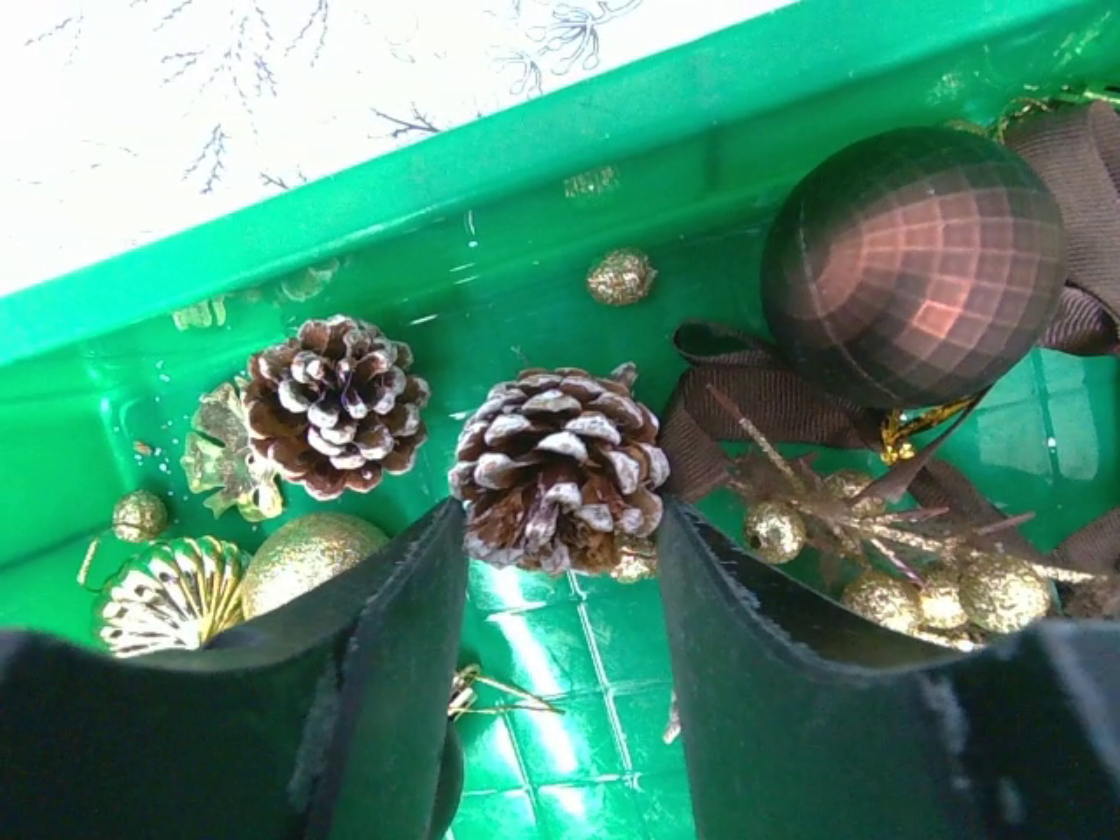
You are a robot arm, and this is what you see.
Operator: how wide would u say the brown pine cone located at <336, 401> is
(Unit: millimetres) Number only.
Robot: 36
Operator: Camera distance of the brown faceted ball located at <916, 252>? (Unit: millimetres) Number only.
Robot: 104
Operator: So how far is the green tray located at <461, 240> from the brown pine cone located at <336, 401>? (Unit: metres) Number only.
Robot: 0.041
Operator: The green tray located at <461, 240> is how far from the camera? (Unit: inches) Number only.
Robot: 4.9
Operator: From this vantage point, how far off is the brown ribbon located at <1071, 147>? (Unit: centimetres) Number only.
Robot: 11.1
